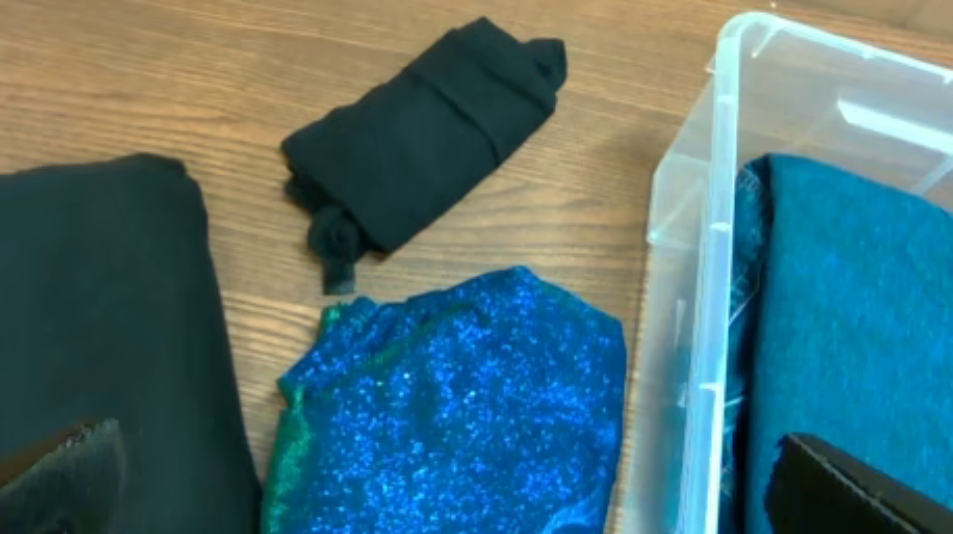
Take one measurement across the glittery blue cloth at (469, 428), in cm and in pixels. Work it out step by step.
True size ≈ 17.4 cm
Opposite edges: (279, 428), (621, 428)
Apparent size = 621 − 279 = 342 px
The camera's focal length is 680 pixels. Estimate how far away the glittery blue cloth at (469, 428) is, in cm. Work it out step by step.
Depth = focal length × true size ÷ apparent size = 680 × 17.4 ÷ 342 = 34.6 cm
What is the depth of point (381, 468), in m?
0.305
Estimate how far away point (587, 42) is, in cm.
54.9
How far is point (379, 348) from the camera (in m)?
0.350
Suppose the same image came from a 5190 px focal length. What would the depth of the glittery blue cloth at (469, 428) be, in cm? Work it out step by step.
Depth = focal length × true size ÷ apparent size = 5190 × 17.4 ÷ 342 = 264.1 cm
